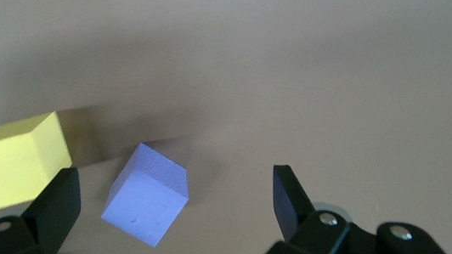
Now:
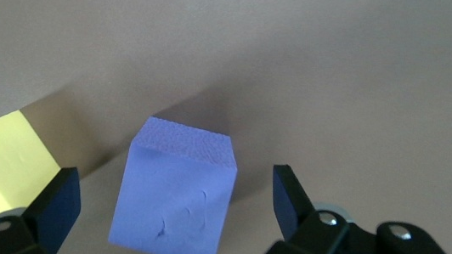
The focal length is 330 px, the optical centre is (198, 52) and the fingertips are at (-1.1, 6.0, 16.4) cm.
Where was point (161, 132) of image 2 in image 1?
[146, 159]
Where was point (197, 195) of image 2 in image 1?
[161, 206]
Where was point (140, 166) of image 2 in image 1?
[129, 179]
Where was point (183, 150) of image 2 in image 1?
[159, 177]
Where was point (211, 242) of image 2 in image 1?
[160, 233]
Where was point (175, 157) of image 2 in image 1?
[155, 182]
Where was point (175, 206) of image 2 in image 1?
[146, 209]
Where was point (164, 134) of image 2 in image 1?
[147, 161]
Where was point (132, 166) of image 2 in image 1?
[124, 178]
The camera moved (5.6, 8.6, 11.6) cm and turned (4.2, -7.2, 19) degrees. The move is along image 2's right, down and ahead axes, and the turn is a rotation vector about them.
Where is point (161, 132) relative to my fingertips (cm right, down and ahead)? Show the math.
Same point in image 1: (146, 159)
Lens distortion: small
With the camera's turn undone = (146, 159) rotated by (-4.2, 7.2, -19) degrees = (229, 190)
Parallax in x = 229 − 161 = 68 px
Pixels from centre = 229 − 198 = 31 px
Depth = (focal length × move right − pixels from centre × move ahead) / parallax = (330 × 5.6 − 31 × 11.6) / 68 = (1848 − 359.6) / 68 = 1488.4 / 68 = 21.9 cm
Right of the camera = (x − centre x) × depth / focal length = (161 − 198) × 21.9 / 330 = -2.5 cm
Down from the camera = (y − centre y) × depth / focal length = (132 − 52) × 21.9 / 330 = 5.3 cm
From the fingertips = (right, down, depth) − fingertips = (-2.5, 5.3, 21.9) − (-1.1, 6.0, 16.4) = (-1.4, -0.7, 5.5) cm
Between the fingers? no
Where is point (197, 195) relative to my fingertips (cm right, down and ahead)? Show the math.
Same point in image 1: (161, 206)
Lens distortion: small
With the camera's turn undone = (161, 206) rotated by (-4.2, 7.2, -19) degrees = (260, 234)
Parallax in x = 260 − 197 = 63 px
Pixels from centre = 260 − 198 = 62 px
Depth = (focal length × move right − pixels from centre × move ahead) / parallax = (330 × 5.6 − 62 × 11.6) / 63 = (1848 − 719.2) / 63 = 1128.8 / 63 = 17.9 cm
Right of the camera = (x − centre x) × depth / focal length = (197 − 198) × 17.9 / 330 = -0.1 cm
Down from the camera = (y − centre y) × depth / focal length = (195 − 52) × 17.9 / 330 = 7.8 cm
From the fingertips = (right, down, depth) − fingertips = (-0.1, 7.8, 17.9) − (-1.1, 6.0, 16.4) = (1.0, 1.8, 1.5) cm
Between the fingers? no
